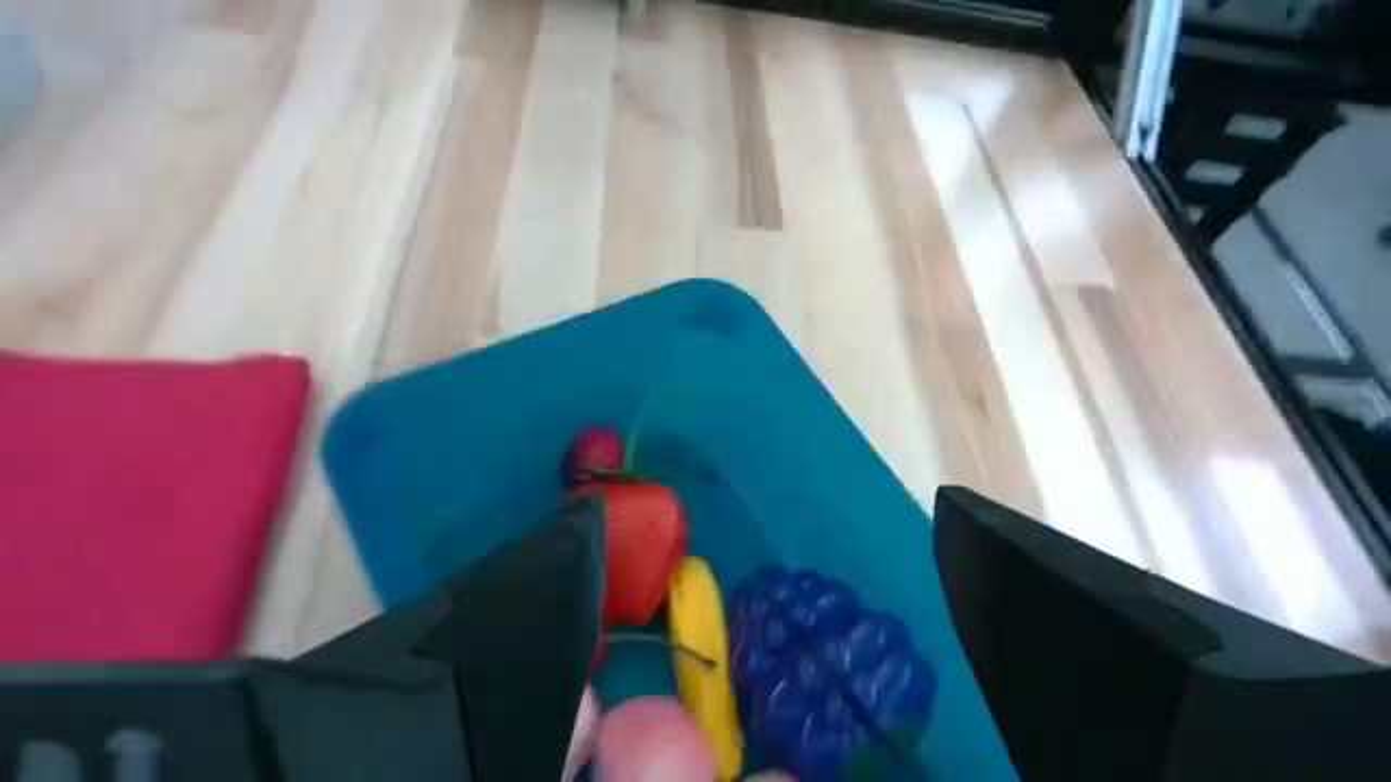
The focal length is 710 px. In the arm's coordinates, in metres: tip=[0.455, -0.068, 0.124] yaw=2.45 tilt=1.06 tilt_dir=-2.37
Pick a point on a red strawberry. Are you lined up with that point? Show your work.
Red strawberry: at (631, 541)
Spot straight below the gripper: (674, 706)
Offset right in the image ~ -0.015 m
Offset up in the image ~ 0.041 m
Image right, in the arm's axes = (cos(yaw), sin(yaw)) = (cos(2.45), sin(2.45)) = (-0.770, 0.638)
Image up, in the arm's axes = (-sin(yaw), cos(yaw)) = (-0.638, -0.770)
Move = offset right * image right + offset up * image up = -0.015 * (-0.770, 0.638) + 0.041 * (-0.638, -0.770) = (-0.015, -0.041) m
Target = tip + move = (0.455, -0.068) + (-0.015, -0.041) = (0.440, -0.109) m
Length of the move = sqrt((-0.015)**2 + (-0.041)**2) = 0.044 m
Lined up (within 0.02 m)? 0.044 >= 0.02, so no
